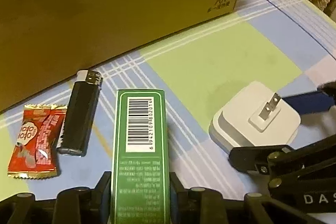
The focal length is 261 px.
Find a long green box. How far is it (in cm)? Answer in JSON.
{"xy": [140, 158], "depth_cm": 13.5}
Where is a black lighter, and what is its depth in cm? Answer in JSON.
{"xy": [79, 118], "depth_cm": 20.8}
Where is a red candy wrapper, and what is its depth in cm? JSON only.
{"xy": [36, 148], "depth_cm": 18.6}
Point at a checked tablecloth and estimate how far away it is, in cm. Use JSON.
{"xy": [218, 61], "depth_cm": 25.4}
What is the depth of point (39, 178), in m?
0.188
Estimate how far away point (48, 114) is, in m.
0.207
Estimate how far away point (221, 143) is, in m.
0.199
